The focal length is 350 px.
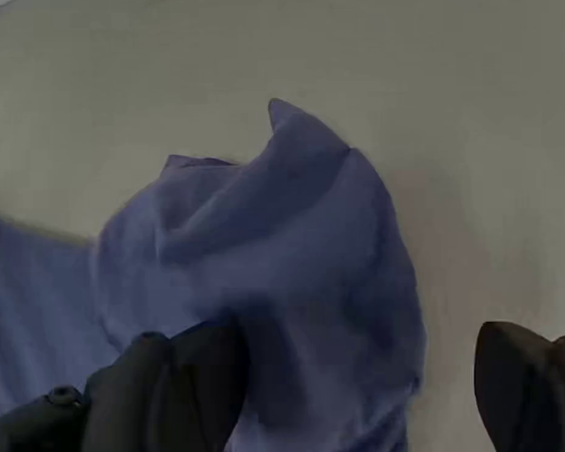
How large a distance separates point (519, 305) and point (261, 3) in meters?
0.34

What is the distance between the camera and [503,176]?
162 millimetres

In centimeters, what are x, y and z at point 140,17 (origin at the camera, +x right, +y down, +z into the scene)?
(-19.0, -24.1, 35.8)

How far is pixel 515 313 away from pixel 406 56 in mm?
194

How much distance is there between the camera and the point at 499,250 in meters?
0.15

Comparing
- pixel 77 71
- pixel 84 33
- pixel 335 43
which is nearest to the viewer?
pixel 335 43

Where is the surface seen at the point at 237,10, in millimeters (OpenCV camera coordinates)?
(-56, -214, 308)

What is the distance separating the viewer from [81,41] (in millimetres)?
367

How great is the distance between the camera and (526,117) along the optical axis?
0.571 ft

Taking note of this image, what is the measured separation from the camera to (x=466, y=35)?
0.730 ft

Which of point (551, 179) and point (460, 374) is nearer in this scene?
point (460, 374)

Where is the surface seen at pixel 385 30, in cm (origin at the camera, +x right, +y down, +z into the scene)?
(7.9, -16.1, 24.5)

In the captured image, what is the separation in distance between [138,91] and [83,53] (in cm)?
16.4

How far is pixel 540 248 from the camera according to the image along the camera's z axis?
5.49 inches

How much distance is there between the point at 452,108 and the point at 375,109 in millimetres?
51

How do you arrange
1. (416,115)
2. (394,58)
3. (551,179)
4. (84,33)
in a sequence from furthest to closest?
(84,33)
(394,58)
(416,115)
(551,179)

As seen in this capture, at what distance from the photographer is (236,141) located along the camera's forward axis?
0.22 m

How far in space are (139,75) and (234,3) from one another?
5.09 inches

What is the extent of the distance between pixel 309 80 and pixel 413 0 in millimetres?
152

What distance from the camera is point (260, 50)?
0.26 meters

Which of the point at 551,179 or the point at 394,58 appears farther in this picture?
the point at 394,58

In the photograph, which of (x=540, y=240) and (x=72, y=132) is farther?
(x=72, y=132)

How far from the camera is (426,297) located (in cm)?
14.8
